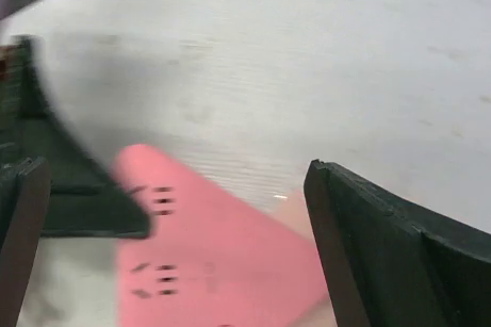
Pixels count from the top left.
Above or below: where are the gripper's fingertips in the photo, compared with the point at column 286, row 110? In the photo, the gripper's fingertips are below the point at column 286, row 110.
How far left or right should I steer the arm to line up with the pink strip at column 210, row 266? Just about 17 mm to the right.
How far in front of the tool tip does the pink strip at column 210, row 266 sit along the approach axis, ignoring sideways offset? About 12 mm.
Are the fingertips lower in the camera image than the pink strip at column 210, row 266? No.
